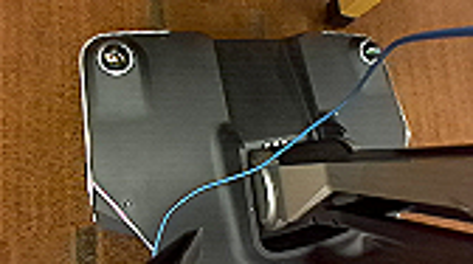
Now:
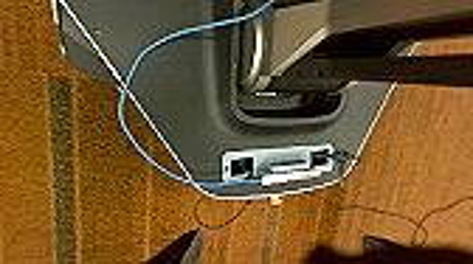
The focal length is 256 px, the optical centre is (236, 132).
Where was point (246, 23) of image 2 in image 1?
[255, 174]
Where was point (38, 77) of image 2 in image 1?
[66, 232]
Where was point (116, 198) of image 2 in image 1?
out of view
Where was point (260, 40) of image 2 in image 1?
[270, 188]
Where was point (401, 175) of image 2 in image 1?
hidden
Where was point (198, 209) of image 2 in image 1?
out of view
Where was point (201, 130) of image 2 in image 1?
out of view
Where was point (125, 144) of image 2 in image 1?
out of view
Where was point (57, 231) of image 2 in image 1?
out of view
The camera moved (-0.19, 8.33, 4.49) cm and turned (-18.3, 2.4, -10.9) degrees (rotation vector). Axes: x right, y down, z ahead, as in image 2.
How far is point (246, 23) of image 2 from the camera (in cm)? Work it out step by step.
Match in image 1: (255, 174)
Lens distortion: small
Corrected for the turn = (255, 174) rotated by (18.3, -2.4, 10.9) degrees = (244, 94)
Disparity in y = 94 - 23 = 71 px
Pixels from centre = 94 - 132 = -38 px
Depth = (focal length * move down - pixels from centre * move ahead) / disparity = (256 * 8.33 - (-38) * 4.49) / 71 = (2132.48 - (-170.62)) / 71 = 2303.1 / 71 = 32.4 cm
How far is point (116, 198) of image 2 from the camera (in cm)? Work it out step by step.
Match in image 1: out of view, so can't triangulate
Depth by eye ~ 69.4 cm
